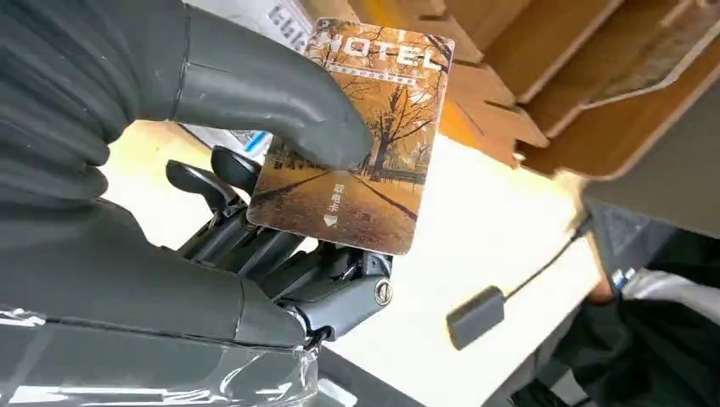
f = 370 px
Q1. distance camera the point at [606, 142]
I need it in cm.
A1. ~17.7 cm.

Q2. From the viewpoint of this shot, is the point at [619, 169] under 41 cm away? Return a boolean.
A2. True

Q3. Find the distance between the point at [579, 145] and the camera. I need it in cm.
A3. ~18.5 cm.

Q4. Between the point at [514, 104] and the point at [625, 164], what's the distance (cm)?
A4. ~5.9 cm.

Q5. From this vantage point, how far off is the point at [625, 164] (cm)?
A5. ~16.7 cm.

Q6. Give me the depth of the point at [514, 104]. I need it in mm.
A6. ~162 mm.

